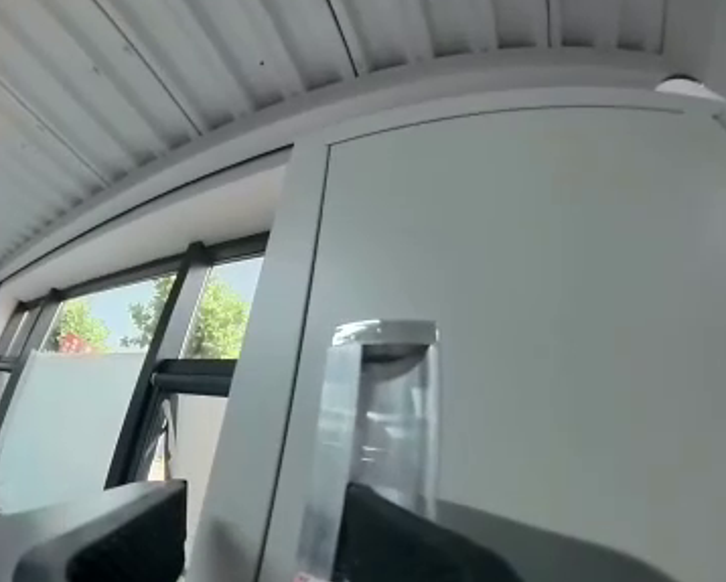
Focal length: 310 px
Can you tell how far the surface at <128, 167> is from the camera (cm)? It's about 129.4 cm away.
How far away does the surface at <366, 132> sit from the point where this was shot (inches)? I'd estimate 8.5 in.
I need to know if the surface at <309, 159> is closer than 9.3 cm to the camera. no
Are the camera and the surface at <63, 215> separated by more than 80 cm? yes
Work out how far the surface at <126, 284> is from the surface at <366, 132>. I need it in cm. roughly 192.7 cm
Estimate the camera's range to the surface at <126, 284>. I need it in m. About 1.508 m from the camera.
